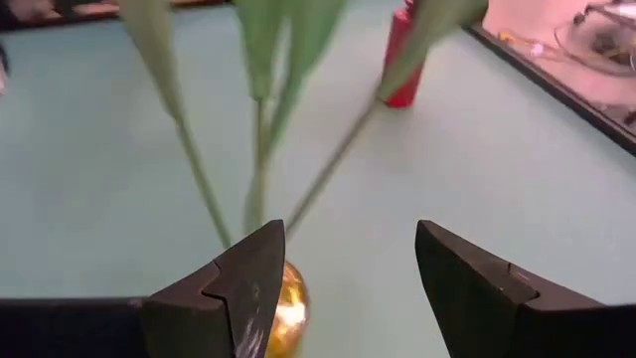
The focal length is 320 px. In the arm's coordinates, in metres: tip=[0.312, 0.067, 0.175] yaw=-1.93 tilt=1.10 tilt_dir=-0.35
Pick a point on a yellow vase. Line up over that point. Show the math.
Yellow vase: pixel (296, 324)
Spot straight below the gripper: below the image
Offset right in the image: about -0.029 m
Offset up in the image: about 0.005 m
Image right, in the arm's axes = (cos(yaw), sin(yaw)) = (cos(-1.93), sin(-1.93)) = (-0.352, -0.936)
Image up, in the arm's axes = (-sin(yaw), cos(yaw)) = (0.936, -0.352)
Move = offset right * image right + offset up * image up = -0.029 * (-0.352, -0.936) + 0.005 * (0.936, -0.352) = (0.015, 0.025) m
Target = tip + move = (0.312, 0.067) + (0.015, 0.025) = (0.327, 0.092) m
Length of the move = sqrt(0.015^2 + 0.025^2) = 0.029 m
Lined up before the move (within 0.02 m)? 0.029 >= 0.02, so no
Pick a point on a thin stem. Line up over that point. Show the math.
Thin stem: pixel (209, 197)
Spot straight below the gripper: below the image
Offset right in the image: about -0.135 m
Offset up in the image: about 0.155 m
Image right, in the arm's axes = (cos(yaw), sin(yaw)) = (cos(-1.93), sin(-1.93)) = (-0.352, -0.936)
Image up, in the arm's axes = (-sin(yaw), cos(yaw)) = (0.936, -0.352)
Move = offset right * image right + offset up * image up = -0.135 * (-0.352, -0.936) + 0.155 * (0.936, -0.352) = (0.193, 0.072) m
Target = tip + move = (0.312, 0.067) + (0.193, 0.072) = (0.505, 0.139) m
Length of the move = sqrt(0.193^2 + 0.072^2) = 0.206 m
Lined up before the move (within 0.02 m)? 0.206 >= 0.02, so no
